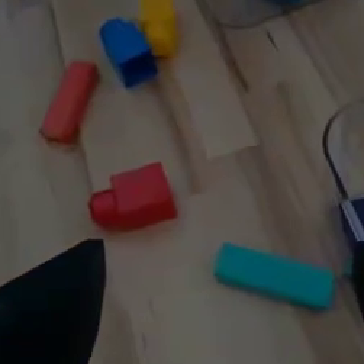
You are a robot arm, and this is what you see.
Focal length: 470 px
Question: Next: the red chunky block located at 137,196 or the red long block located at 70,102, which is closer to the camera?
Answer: The red chunky block.

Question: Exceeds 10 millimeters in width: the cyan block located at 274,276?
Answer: Yes.

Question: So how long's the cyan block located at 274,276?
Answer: 78 millimeters.

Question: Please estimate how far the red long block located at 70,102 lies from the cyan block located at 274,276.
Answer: 219 millimeters.

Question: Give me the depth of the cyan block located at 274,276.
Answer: 306 millimeters.

